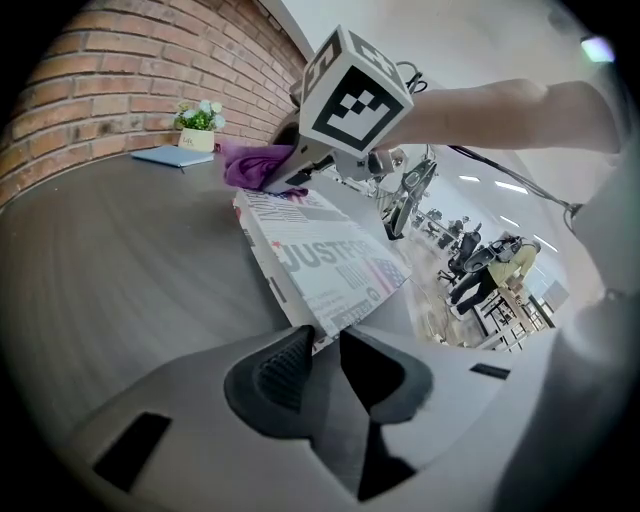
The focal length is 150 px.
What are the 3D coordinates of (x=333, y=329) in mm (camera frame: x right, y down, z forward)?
(7, 55, 102)

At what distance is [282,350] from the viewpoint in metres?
0.07

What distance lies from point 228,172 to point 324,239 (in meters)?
0.14

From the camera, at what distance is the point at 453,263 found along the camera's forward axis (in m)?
2.13

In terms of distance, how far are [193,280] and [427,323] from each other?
198.4 cm

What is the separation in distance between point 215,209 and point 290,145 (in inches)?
5.34

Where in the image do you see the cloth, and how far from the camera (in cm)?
[254, 165], 15.9 cm

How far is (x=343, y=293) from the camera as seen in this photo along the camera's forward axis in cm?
11.4

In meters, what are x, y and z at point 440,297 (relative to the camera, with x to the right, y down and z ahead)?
(1.847, 0.702, 1.983)

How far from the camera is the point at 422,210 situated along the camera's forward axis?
4.02 metres

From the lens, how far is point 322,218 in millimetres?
214

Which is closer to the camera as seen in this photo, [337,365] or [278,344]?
[278,344]

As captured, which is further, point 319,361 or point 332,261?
point 332,261

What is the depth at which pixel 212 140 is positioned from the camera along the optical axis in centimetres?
38.3

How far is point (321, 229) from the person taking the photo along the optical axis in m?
0.19

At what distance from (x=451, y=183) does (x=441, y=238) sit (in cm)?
178.4

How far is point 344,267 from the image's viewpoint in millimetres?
142
